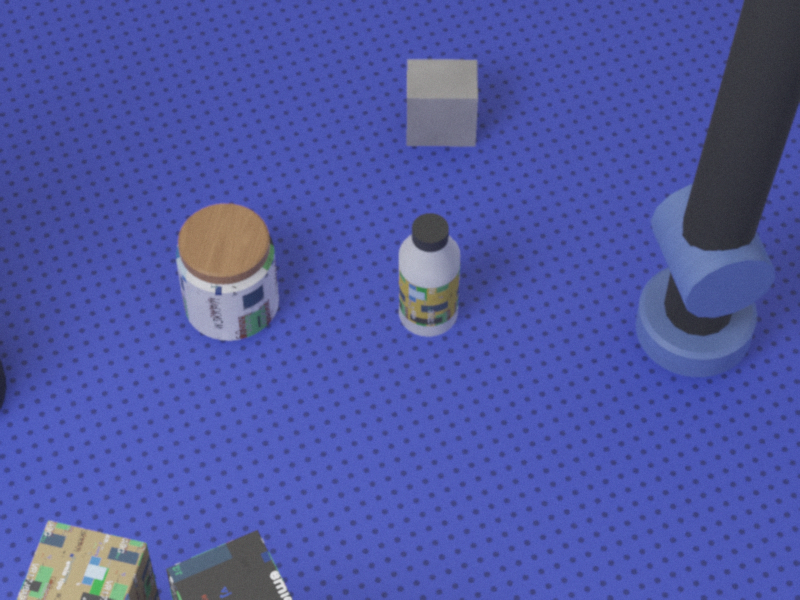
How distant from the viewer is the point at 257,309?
157.6 centimetres

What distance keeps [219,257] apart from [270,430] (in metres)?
0.15

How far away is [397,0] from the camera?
1825 millimetres

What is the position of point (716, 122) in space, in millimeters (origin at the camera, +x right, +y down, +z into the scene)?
(229, -128, 1377)

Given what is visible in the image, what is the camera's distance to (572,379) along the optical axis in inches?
62.35

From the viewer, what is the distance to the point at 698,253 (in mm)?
1476

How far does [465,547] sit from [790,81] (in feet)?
1.47

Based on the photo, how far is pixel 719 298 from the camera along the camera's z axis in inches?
59.03

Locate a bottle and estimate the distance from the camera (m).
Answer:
[429,277], 1.538 m

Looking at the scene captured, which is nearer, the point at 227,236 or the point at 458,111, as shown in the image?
the point at 227,236

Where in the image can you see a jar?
(227, 271)

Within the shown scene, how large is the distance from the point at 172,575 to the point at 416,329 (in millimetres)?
418

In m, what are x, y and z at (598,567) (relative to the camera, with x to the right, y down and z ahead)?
(0.155, 0.209, 1.486)

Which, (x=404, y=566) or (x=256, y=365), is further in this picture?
(x=256, y=365)

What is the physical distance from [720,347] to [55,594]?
0.60 m

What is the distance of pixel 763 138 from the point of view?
4.461 feet

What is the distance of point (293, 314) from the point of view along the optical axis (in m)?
1.62

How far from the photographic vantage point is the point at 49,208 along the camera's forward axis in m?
1.68

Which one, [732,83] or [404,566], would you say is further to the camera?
[404,566]
